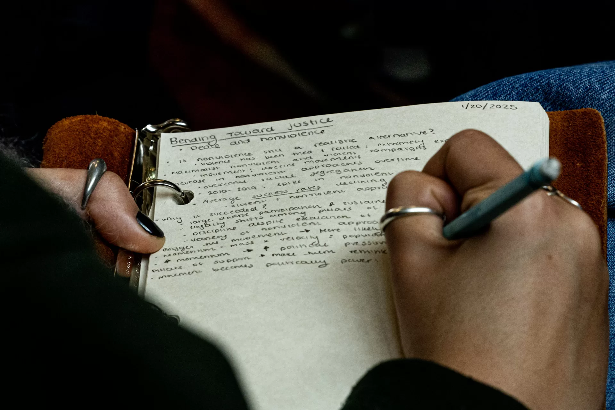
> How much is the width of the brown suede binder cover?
Roughly 7 inches.
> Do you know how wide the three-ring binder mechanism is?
Roughly 1 inch.
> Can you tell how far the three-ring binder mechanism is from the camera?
Roughly 12 inches.
